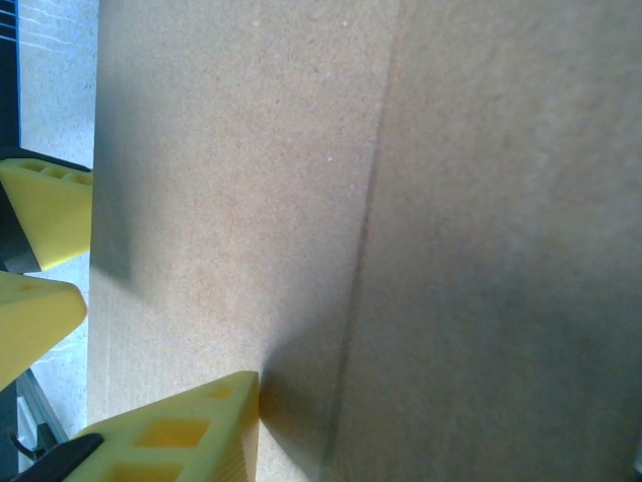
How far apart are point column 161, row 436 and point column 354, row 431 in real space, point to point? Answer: About 3.6cm, straight-line.
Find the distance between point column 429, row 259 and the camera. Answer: Depth: 6.4cm.
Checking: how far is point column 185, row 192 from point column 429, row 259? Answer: ~7.6cm
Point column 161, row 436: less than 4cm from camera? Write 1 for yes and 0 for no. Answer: 0
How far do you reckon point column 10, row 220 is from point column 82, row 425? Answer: Estimated: 30.8cm.
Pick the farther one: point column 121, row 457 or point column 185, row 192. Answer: It would be point column 185, row 192.
